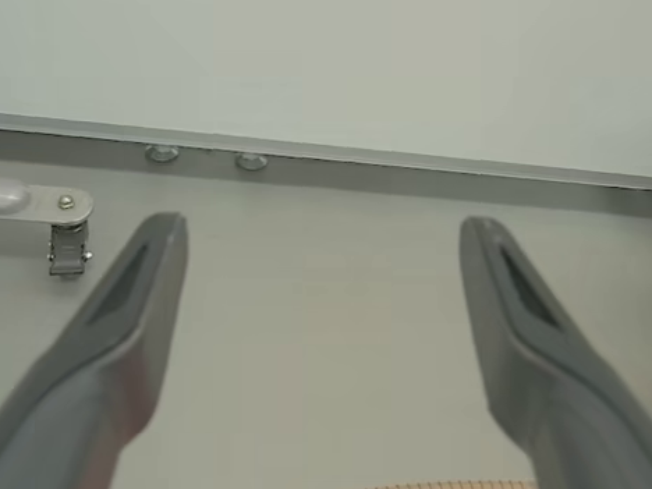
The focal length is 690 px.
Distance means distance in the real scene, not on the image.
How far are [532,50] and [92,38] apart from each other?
1.400ft

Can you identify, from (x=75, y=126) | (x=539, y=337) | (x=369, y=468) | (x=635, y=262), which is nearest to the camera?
(x=539, y=337)

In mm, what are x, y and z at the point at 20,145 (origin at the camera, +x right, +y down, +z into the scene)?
(-348, -114, 759)

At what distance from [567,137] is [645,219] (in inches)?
7.99

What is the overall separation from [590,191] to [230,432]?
57.3cm

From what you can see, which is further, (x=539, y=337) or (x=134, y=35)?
(x=134, y=35)

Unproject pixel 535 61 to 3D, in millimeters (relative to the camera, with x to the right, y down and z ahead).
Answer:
(212, -185, 679)

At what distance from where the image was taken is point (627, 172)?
2.611ft

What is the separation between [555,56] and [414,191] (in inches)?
9.05

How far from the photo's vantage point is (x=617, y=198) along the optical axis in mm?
892

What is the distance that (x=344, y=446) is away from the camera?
0.584 metres

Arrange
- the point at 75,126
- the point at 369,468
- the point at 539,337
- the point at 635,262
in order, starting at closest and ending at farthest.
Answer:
the point at 539,337
the point at 369,468
the point at 75,126
the point at 635,262

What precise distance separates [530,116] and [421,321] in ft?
0.817

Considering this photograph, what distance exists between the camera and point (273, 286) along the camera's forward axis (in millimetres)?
689

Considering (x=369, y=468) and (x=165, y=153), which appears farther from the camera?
(x=165, y=153)

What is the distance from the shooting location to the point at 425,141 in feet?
2.425

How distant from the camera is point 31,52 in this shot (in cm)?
62.3

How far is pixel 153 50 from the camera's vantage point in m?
0.635

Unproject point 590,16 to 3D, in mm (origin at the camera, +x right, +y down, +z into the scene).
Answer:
(255, -221, 647)

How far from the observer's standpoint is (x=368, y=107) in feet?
2.307

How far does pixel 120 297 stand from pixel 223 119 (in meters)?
0.632

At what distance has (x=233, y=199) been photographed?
2.500 ft
